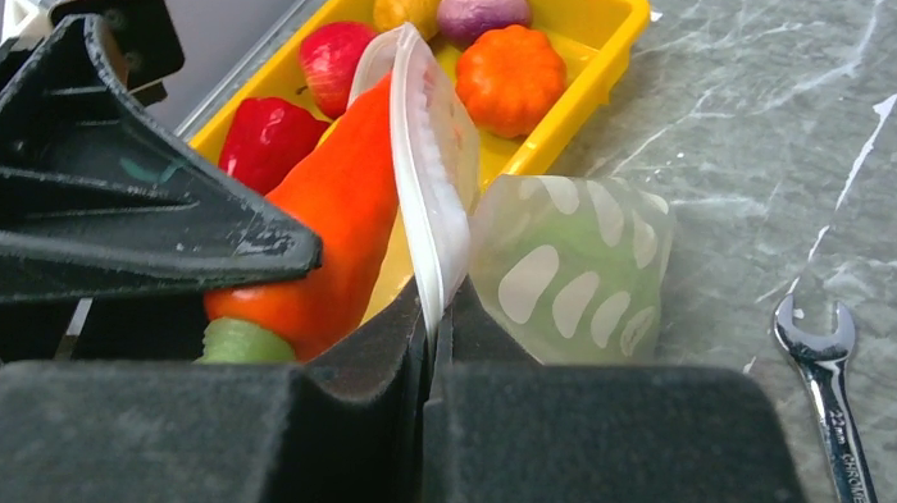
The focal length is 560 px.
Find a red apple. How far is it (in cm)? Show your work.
Pixel: (332, 46)
Edge pixels: (314, 99), (346, 20)
Apparent size = √((346 − 314)² + (99 − 20)²) = 85 px
Physical size ≈ 6.7 cm
Depth = focal length × physical size ÷ apparent size = 560 × 6.7 ÷ 85 = 44.1 cm
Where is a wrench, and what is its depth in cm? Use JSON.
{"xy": [819, 353], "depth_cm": 30.9}
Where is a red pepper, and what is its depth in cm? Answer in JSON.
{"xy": [276, 132], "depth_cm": 41.4}
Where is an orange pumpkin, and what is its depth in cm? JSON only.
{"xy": [509, 68], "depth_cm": 38.9}
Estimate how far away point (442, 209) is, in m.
0.126
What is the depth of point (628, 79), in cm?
43.5
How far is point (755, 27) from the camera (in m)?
0.427
